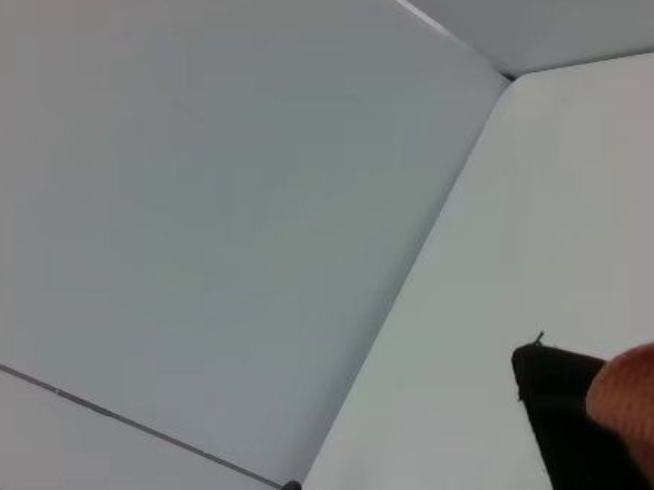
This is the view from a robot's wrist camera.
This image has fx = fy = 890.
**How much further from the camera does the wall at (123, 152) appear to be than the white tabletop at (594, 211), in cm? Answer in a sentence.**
Depth difference is 8.9 centimetres.

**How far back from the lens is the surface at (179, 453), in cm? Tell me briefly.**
Looks like 71.6 centimetres.

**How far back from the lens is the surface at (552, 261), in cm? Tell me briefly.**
59.6 centimetres from the camera.

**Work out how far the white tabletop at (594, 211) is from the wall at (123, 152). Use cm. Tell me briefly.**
approx 34.2 centimetres

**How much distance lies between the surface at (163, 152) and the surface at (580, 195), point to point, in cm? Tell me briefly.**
Looks like 30.8 centimetres.

